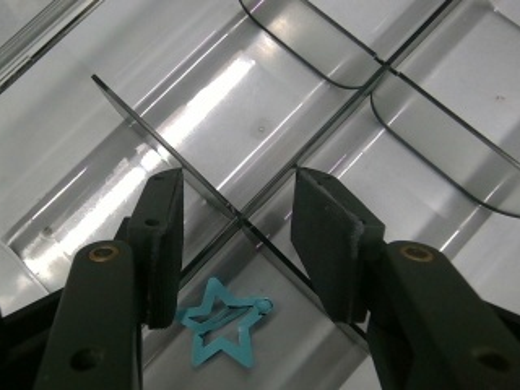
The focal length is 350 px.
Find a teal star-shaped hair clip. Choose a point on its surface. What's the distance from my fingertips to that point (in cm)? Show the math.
Where the fingertips would meet: pixel (246, 201), depth ≈ 11.2 cm
Teal star-shaped hair clip: pixel (251, 307), depth ≈ 10.5 cm
Forward = object depth − fingertip depth = 10.5 − 11.2 = -0.7 cm
Right of the fingertips ≈ 0.1 cm
Down from the fingertips ≈ 3.2 cm
Distance = √(forward² + right² + down²) = √((-0.7)² + 0.1² + 3.2²) = 3.3 cm
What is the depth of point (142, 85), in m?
0.128
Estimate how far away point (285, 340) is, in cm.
10.9
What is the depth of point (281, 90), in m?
0.125
